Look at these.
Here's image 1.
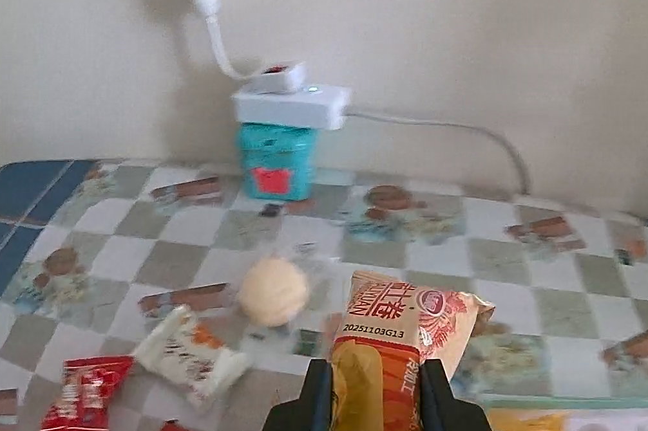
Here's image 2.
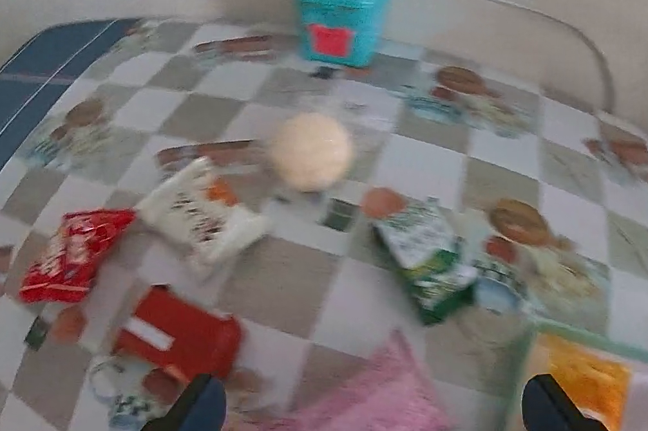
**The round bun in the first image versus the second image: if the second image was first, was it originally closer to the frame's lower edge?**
no

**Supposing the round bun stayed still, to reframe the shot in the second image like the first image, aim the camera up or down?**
up

